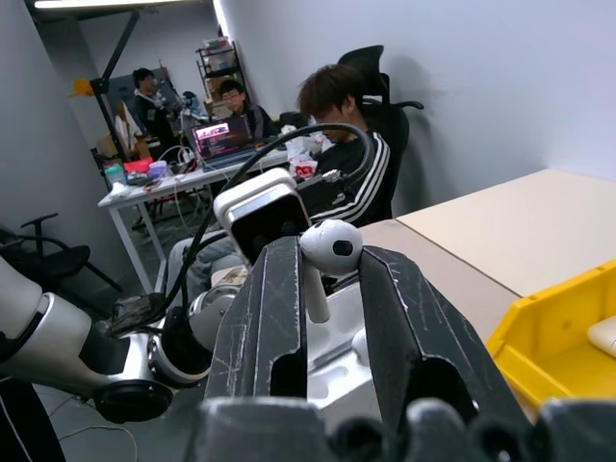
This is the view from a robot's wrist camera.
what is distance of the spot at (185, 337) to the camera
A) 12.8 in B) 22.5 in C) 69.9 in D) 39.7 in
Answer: A
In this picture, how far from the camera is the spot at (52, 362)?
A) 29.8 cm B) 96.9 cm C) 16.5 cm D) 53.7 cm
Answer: A
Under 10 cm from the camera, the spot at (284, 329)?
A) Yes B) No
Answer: A
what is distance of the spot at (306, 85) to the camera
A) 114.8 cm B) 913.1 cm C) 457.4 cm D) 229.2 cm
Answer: A
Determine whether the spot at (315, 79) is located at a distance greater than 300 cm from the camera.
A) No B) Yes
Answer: A
